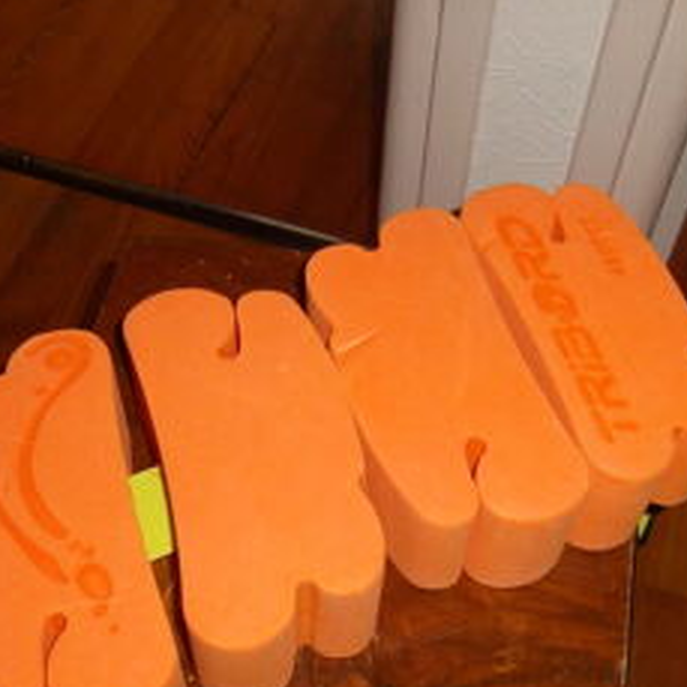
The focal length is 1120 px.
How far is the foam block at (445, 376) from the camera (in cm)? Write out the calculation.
Opposite edges: (396, 216), (519, 586)
Real size ≈ 20.8 cm
Size in pixels = √((519 − 396)² + (586 − 216)²) = 390 px
Distance from the camera = focal length × real size / size in pixels = 1120 × 20.8 / 390 = 59.7 cm
